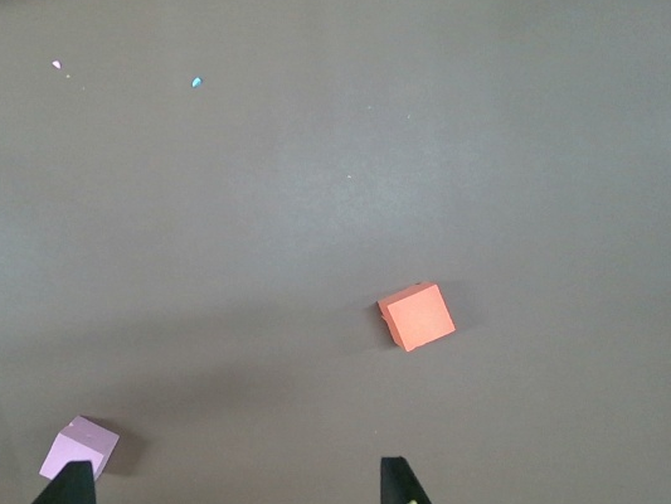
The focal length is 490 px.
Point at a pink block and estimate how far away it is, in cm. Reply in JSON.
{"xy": [82, 440], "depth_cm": 59.3}
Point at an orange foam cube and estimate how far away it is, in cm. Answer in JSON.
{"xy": [417, 318], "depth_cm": 55.7}
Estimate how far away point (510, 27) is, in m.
0.58
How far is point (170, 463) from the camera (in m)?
0.65
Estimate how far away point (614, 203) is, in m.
0.59
